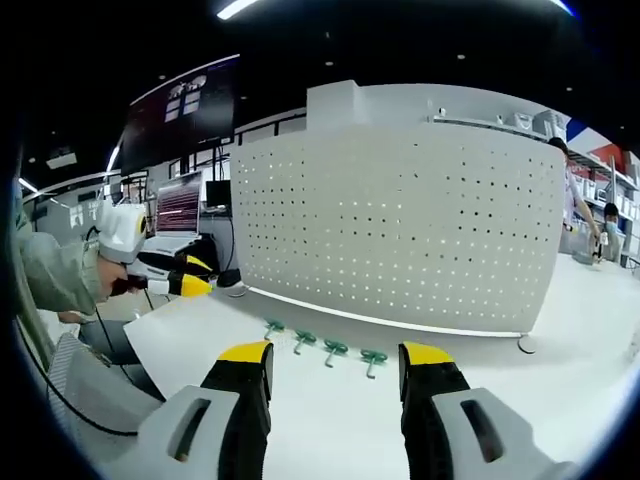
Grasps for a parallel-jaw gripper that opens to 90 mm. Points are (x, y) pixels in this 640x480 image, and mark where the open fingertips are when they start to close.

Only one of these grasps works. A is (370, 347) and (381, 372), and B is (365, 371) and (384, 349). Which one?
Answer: A

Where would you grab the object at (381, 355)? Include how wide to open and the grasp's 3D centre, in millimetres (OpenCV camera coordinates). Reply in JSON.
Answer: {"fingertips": [[355, 358], [391, 359]], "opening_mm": 58, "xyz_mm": [66, 179, 297]}

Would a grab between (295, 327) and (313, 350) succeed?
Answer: Yes

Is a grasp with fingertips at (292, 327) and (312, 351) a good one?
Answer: Yes

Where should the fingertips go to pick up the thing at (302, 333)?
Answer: [[297, 329], [313, 348]]

